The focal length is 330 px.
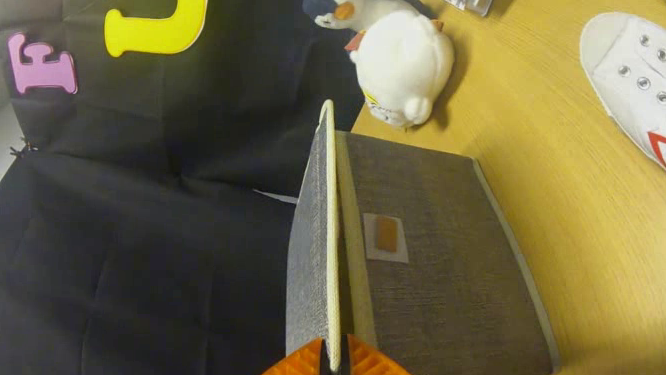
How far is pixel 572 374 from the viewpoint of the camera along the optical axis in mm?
164

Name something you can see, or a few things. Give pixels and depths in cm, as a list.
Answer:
- light wooden table (586, 238): 19.9 cm
- grey fabric-covered storage box (447, 279): 20.6 cm

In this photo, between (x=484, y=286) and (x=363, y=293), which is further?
(x=484, y=286)

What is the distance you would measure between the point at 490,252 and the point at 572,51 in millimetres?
228

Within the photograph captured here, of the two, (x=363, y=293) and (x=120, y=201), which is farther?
(x=120, y=201)

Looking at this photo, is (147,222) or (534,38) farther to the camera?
(147,222)

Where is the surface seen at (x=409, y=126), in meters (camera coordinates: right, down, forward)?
(0.129, -0.120, 0.540)

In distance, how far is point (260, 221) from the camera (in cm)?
106.6

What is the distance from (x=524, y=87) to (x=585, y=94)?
0.083m

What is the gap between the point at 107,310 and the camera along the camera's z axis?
694 mm

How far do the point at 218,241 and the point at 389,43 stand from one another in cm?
82.5

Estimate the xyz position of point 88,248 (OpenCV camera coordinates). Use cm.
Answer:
(-74.9, 19.6, 78.4)

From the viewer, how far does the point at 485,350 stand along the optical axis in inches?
6.70

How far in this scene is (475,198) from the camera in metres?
0.292

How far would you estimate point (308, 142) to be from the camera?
3.277 feet

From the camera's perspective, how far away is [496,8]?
31.6 centimetres

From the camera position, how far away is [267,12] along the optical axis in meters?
0.658

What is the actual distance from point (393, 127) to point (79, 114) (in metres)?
1.018
